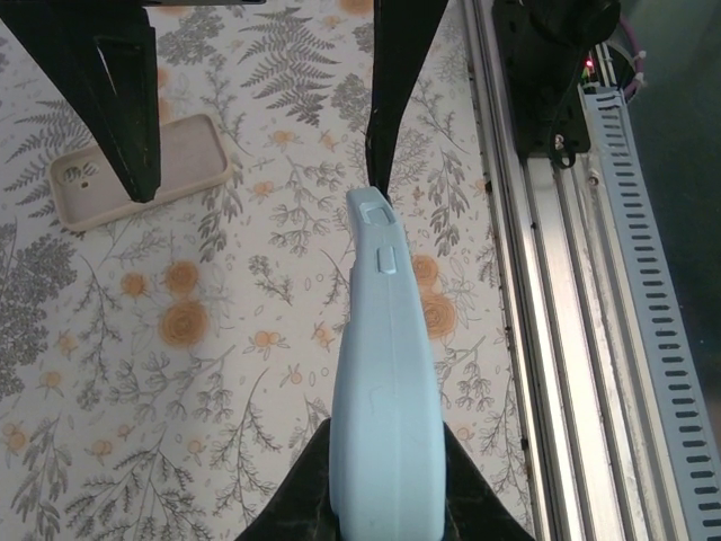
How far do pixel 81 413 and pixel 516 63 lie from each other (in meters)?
0.489

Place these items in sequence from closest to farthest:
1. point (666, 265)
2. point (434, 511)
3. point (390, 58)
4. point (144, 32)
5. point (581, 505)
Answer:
point (434, 511) < point (390, 58) < point (144, 32) < point (581, 505) < point (666, 265)

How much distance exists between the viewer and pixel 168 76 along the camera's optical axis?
1.591 feet

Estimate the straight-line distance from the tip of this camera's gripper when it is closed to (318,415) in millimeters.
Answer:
294

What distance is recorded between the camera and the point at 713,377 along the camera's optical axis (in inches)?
15.30

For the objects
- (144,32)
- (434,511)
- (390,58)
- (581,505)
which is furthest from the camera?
(581,505)

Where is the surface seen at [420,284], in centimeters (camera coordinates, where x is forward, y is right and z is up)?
(41.6, 5.2, -1.2)

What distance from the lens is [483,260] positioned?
1.393 ft

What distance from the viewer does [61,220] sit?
418 millimetres

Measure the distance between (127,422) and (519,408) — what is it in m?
0.302

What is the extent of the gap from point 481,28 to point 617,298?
31.4 cm

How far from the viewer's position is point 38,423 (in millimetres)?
370

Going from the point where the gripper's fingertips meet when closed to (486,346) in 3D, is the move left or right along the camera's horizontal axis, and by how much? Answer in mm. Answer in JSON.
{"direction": "right", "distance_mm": 99}

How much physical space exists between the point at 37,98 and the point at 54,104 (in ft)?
0.059

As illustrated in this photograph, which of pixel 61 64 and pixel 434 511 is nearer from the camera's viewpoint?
pixel 434 511

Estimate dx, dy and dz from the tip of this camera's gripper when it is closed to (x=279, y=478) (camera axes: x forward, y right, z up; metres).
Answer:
(0.265, -0.064, -0.119)

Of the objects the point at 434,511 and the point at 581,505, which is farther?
the point at 581,505

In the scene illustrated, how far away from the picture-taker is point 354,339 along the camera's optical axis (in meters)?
0.080

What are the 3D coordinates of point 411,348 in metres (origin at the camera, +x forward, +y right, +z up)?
(0.076, 0.008, -0.012)

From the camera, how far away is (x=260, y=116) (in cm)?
47.1

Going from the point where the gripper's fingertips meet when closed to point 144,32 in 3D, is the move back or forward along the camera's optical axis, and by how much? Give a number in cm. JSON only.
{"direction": "forward", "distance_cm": 10.0}

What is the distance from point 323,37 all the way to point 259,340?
0.323 meters

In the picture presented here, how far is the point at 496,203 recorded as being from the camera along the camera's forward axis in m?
0.444

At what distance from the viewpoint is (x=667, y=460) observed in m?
0.366

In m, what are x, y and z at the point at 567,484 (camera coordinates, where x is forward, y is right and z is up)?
(0.360, 0.155, -0.160)

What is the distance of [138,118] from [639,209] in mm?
424

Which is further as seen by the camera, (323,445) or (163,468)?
(163,468)
